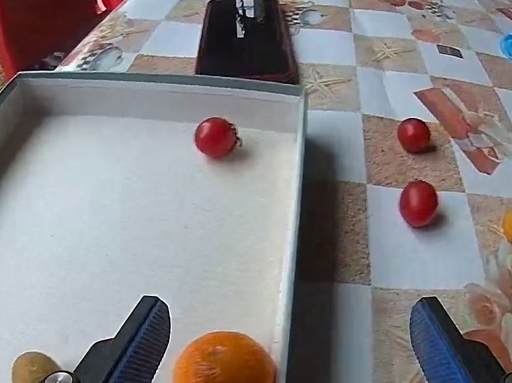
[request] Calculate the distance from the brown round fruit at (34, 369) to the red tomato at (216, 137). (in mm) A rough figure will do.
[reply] about 156 mm
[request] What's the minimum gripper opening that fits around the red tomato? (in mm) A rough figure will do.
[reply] about 26 mm
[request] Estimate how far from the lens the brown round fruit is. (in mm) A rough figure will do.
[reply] about 119 mm
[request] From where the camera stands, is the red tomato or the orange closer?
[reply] the orange
